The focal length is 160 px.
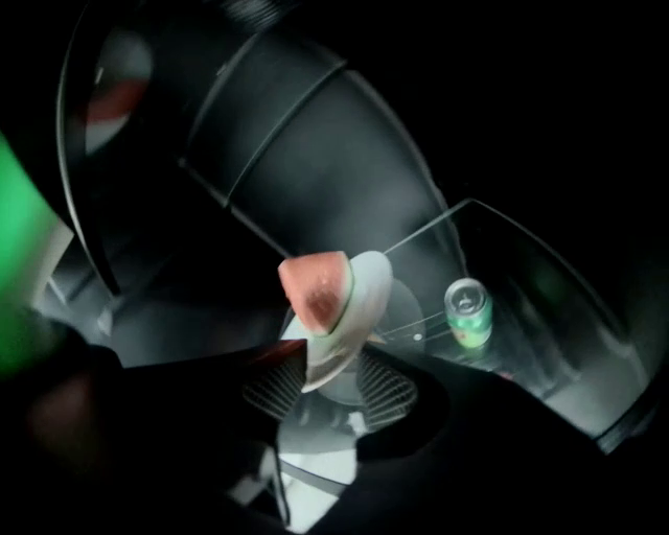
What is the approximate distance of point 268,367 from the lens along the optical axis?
0.203ft

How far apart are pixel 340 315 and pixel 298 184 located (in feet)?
0.629

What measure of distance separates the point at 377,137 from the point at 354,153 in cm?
3.6

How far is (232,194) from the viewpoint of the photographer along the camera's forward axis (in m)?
0.227

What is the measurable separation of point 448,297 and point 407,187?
0.160m

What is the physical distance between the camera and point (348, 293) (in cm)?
12.7

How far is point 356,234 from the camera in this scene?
0.832 ft

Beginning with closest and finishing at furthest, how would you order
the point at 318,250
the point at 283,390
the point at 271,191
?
the point at 283,390 → the point at 271,191 → the point at 318,250

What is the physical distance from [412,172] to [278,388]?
0.864 ft

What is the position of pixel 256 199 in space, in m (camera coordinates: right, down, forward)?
(-0.126, -0.109, 0.232)

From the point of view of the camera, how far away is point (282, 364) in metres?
0.072

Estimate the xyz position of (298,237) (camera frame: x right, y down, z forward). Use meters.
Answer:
(-0.062, -0.049, 0.269)

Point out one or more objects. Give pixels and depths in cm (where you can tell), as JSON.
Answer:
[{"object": "red watermelon wedge", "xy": [313, 288]}, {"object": "green can", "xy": [466, 310], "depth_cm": 15.3}, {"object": "white plate", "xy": [369, 288]}]

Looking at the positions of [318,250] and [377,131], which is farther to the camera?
[318,250]

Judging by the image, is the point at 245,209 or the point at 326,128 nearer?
the point at 326,128

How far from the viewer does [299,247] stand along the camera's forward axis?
27.8 centimetres

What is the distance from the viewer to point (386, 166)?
18.6 centimetres

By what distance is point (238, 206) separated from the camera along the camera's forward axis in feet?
0.786
